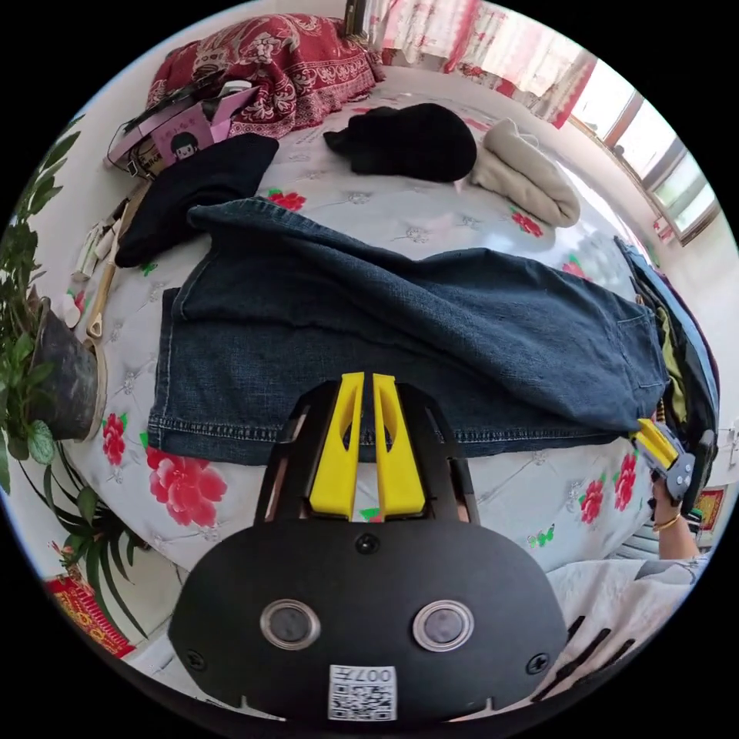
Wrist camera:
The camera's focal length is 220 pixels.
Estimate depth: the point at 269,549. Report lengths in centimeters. 4.2 centimeters
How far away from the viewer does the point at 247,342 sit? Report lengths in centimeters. 20.9 centimeters
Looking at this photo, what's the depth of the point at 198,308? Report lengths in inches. 7.9 inches
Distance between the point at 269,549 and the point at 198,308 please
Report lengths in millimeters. 270 millimeters
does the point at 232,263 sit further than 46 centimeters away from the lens no
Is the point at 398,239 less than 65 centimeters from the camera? yes
